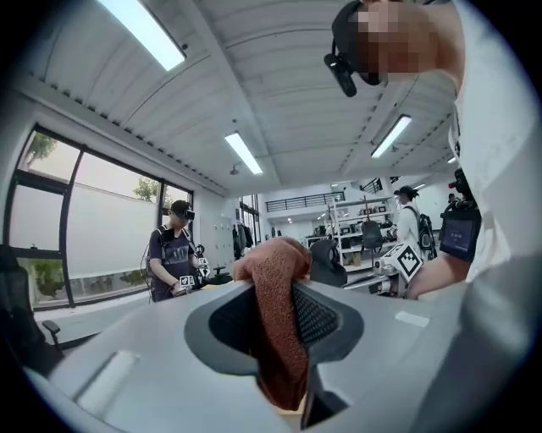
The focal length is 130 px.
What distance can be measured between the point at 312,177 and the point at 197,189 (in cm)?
326.0

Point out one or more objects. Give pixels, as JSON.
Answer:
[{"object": "cloth", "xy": [274, 322]}]

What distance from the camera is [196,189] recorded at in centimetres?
300.3

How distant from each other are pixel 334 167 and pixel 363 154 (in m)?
0.907

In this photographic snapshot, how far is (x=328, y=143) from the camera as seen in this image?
223.7 cm

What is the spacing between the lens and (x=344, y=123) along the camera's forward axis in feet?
5.524

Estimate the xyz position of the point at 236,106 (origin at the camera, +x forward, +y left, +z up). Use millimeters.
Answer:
(1347, 442, 1453)

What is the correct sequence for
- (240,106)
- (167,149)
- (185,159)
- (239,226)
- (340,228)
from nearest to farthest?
(240,106)
(167,149)
(185,159)
(340,228)
(239,226)

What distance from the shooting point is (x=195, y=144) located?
1.894m

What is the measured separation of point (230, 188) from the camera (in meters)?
4.124

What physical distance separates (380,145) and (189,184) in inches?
161.79

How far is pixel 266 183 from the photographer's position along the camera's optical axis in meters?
3.941

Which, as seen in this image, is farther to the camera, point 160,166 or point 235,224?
point 235,224

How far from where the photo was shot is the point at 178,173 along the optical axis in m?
2.360

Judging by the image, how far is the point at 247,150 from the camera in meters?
1.814

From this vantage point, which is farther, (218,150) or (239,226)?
(239,226)

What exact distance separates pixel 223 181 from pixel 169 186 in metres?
1.509

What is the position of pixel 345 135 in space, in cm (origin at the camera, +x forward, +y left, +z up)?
(197.6, -143.7, 154.4)
